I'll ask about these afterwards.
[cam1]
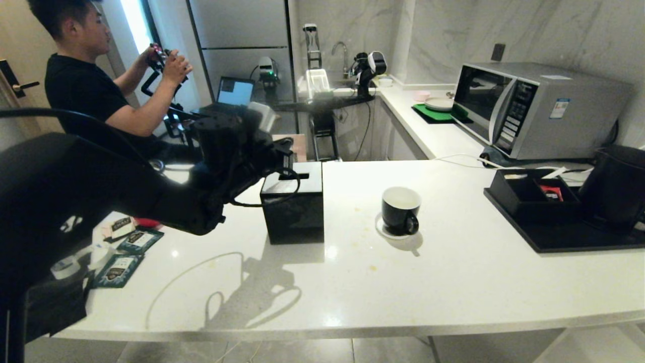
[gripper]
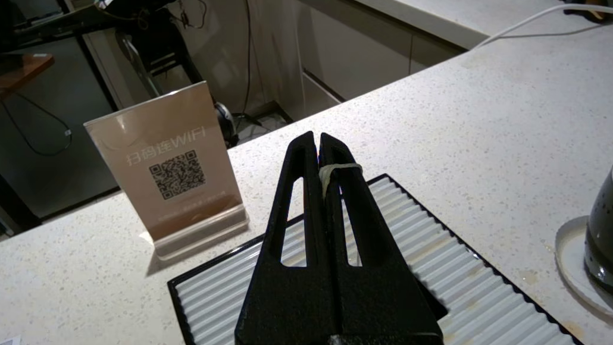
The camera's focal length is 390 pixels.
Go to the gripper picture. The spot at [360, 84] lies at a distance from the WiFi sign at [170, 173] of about 872mm.
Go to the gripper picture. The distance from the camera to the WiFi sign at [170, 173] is 358mm.
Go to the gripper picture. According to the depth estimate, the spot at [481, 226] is 385mm from the camera.
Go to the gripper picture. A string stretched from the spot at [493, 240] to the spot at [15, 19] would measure 1214mm.
